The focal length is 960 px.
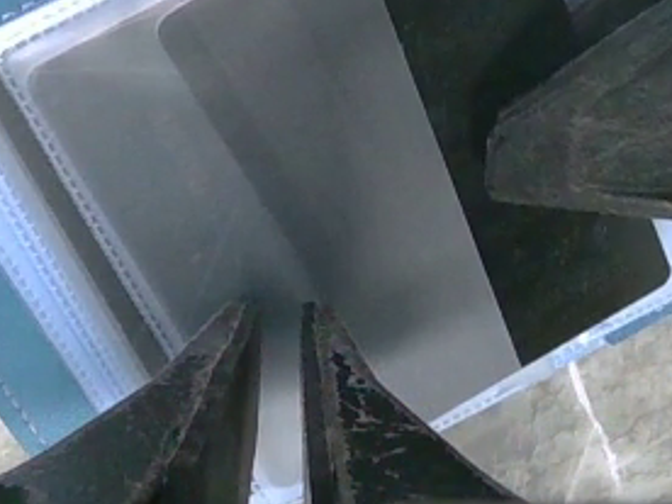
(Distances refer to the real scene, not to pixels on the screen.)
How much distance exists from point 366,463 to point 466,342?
0.277 feet

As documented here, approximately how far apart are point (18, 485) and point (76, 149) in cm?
7.0

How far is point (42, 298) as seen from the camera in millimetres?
150

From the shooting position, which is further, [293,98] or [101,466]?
[293,98]

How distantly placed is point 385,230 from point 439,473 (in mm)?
75

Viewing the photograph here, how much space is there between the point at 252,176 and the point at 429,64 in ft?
0.104

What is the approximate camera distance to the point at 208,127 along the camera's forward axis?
14.0 centimetres

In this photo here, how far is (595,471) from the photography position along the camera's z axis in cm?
20.1

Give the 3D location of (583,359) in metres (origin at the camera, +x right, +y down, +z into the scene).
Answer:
(0.048, 0.021, 0.189)

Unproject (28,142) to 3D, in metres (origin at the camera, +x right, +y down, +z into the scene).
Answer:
(-0.044, -0.016, 0.136)

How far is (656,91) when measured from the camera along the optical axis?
4.99 inches

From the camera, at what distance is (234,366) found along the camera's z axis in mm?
119

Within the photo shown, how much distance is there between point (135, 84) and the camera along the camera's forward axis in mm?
135

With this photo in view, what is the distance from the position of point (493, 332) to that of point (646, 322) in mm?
39

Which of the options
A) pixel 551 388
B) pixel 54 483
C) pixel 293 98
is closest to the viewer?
pixel 54 483

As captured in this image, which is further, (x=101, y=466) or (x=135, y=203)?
(x=135, y=203)

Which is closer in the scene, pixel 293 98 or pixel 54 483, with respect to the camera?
pixel 54 483

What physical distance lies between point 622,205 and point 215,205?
0.060 m

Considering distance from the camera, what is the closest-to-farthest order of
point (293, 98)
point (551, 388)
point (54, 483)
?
point (54, 483)
point (293, 98)
point (551, 388)

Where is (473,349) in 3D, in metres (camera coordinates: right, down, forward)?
(0.024, 0.017, 0.170)

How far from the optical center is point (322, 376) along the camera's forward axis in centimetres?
11.8

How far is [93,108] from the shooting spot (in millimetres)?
135

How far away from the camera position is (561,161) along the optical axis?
13.5 cm
